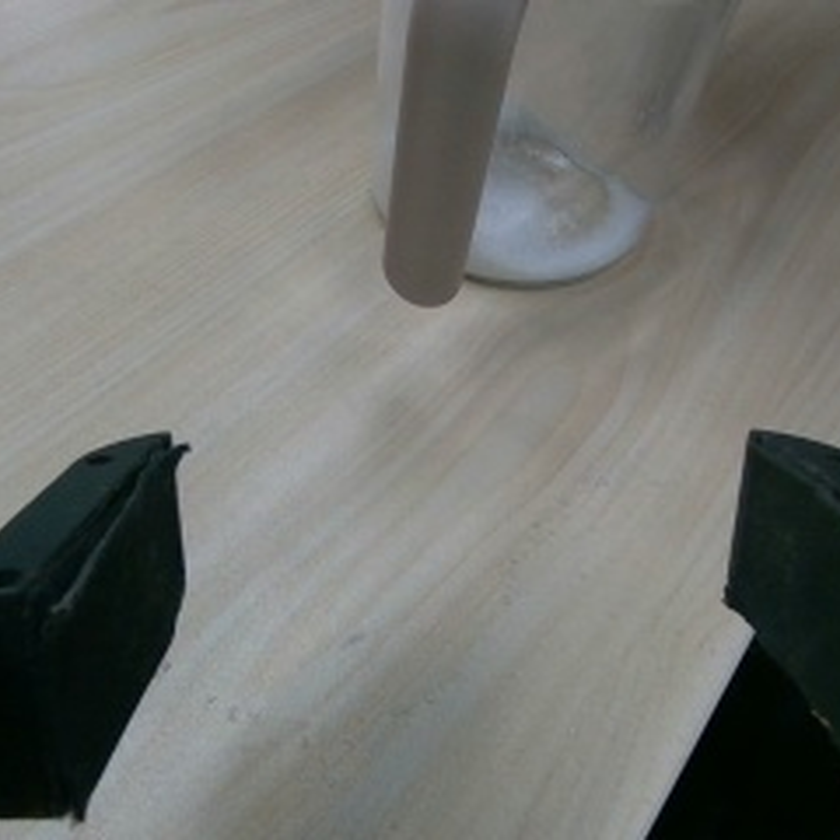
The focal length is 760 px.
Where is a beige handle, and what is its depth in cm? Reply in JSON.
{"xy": [474, 36], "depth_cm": 11.9}
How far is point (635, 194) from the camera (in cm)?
19.0
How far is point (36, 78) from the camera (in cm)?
23.5
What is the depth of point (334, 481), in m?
0.159
